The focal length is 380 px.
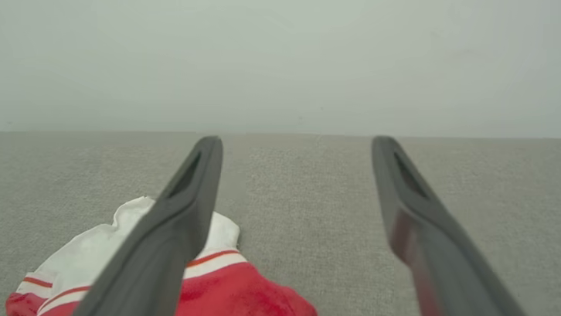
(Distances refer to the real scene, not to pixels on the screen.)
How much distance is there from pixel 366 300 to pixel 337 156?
0.199 metres

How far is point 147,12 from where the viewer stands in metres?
0.622

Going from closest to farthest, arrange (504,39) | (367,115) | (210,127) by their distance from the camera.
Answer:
(504,39), (367,115), (210,127)

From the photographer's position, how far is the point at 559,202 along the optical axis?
13.60 inches

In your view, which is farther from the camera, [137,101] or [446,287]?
[137,101]

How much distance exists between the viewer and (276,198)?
378mm

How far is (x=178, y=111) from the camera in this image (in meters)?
0.709

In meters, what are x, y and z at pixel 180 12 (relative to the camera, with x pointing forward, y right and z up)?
(0.612, -0.166, 0.241)

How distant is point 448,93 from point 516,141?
15.8cm

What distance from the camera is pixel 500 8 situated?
0.517m

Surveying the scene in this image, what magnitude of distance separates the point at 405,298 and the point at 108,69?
0.640 meters

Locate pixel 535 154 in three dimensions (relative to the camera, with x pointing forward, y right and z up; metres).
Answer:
(0.420, 0.293, 0.003)

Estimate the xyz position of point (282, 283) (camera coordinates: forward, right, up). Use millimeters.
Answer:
(294, 2, -94)

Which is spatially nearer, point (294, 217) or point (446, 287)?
point (446, 287)

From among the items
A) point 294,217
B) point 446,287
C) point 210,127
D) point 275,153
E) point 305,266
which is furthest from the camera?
point 210,127

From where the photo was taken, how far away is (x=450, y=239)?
75mm

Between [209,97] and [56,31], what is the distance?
30.1 centimetres

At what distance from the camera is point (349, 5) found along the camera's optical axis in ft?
1.823

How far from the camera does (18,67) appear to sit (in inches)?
28.67

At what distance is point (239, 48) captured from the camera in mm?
624

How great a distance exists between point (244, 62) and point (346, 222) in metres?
0.386

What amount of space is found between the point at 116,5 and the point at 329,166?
18.69 inches

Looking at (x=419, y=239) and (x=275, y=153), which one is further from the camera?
(x=275, y=153)
